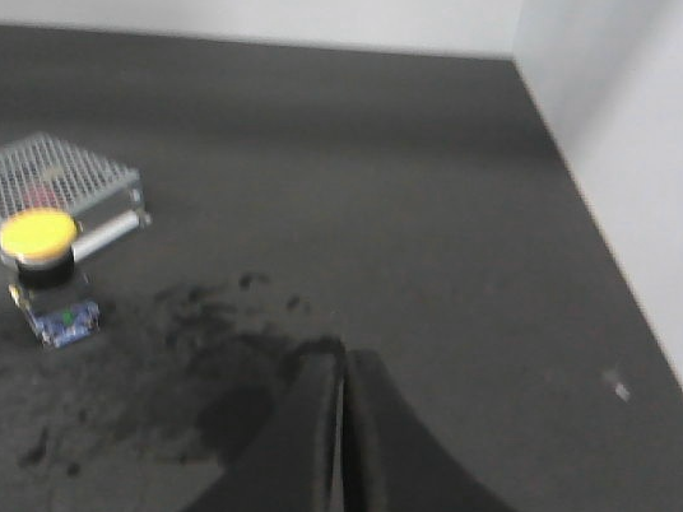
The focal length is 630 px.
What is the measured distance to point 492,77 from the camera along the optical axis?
0.78 meters

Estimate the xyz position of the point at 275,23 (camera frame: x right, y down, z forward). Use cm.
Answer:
(-8.7, -31.1, 83.5)

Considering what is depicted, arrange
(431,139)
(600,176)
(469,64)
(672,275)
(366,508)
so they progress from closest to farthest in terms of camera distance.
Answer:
(366,508) → (672,275) → (600,176) → (431,139) → (469,64)

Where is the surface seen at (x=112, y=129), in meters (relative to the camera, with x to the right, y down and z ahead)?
(-0.220, -0.122, 0.606)

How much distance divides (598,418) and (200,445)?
21.9 cm

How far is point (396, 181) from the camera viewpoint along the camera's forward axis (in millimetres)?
558

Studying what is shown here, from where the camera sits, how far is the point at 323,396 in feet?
0.32

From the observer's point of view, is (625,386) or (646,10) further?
(646,10)

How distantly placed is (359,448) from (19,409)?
313 mm

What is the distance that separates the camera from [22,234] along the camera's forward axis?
1.119 feet

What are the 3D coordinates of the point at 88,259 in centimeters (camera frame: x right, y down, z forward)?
(-17.8, 0.2, 44.6)

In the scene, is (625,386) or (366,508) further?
(625,386)

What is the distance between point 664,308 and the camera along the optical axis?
0.41m

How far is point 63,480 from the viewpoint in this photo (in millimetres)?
310

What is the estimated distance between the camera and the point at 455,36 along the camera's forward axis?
0.84 metres

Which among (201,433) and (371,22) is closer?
(201,433)

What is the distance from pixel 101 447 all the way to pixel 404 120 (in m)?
0.46

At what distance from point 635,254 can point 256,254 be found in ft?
0.89

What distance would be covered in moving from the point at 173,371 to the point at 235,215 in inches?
6.54

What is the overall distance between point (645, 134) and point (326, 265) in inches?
9.65

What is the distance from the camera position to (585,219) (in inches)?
20.62

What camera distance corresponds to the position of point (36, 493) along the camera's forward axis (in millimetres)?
304

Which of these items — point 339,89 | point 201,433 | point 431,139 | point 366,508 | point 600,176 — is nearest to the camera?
point 366,508
